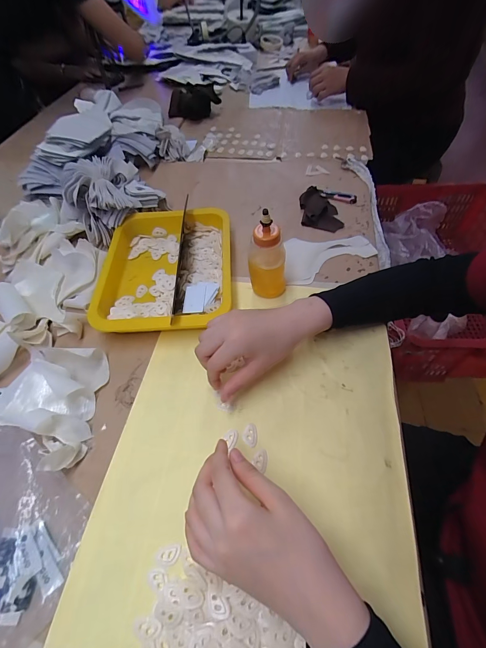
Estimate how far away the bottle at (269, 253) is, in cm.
42.6
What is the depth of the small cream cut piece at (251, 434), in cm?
35.1
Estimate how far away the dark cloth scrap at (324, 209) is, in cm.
57.8
